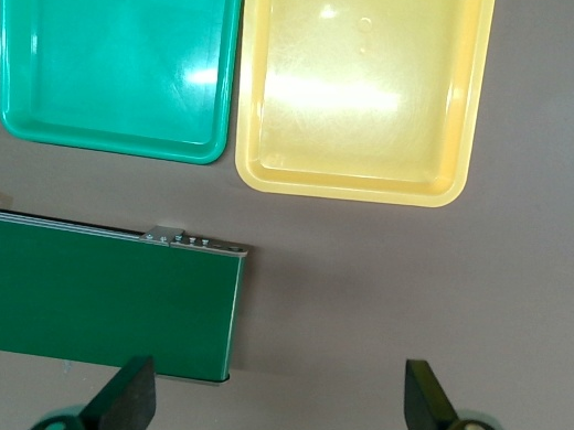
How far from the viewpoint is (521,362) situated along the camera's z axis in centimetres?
54.2

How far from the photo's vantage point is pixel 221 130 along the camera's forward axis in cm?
48.4

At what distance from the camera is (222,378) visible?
492mm

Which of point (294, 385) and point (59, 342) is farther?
point (294, 385)

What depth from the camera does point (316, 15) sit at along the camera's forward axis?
47.6 cm

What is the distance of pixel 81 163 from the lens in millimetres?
519

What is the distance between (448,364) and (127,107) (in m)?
0.512

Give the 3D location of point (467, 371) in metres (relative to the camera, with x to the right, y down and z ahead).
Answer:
(0.238, 0.206, 0.547)

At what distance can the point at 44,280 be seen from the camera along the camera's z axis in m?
0.473

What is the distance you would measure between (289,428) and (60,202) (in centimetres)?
41.2

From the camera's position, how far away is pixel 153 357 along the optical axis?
0.485 meters

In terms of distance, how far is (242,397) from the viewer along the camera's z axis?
56.6 cm

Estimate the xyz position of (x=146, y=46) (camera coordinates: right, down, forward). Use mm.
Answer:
(-159, -190, 490)

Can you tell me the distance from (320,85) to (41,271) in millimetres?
368

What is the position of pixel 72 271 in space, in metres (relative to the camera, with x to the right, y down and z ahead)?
(-0.230, 0.061, 0.469)

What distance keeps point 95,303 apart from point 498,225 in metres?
0.477

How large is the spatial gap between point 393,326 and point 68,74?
49.3 cm

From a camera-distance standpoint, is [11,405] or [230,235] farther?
[11,405]

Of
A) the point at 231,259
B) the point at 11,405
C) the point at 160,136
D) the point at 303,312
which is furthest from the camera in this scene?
the point at 11,405

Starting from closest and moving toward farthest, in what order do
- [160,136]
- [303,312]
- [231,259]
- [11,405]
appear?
[231,259] < [160,136] < [303,312] < [11,405]

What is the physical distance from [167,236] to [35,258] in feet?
0.450

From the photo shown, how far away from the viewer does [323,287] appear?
533mm

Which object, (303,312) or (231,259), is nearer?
(231,259)
